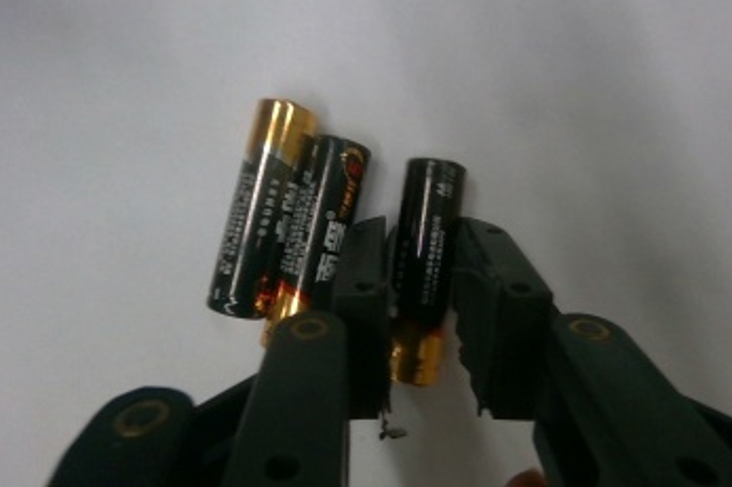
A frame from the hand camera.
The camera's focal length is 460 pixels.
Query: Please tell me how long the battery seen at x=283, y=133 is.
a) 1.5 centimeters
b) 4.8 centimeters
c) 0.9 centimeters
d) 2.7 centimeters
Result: b
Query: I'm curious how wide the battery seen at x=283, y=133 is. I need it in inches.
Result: 0.5 inches
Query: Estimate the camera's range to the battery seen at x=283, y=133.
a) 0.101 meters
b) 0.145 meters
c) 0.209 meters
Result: a
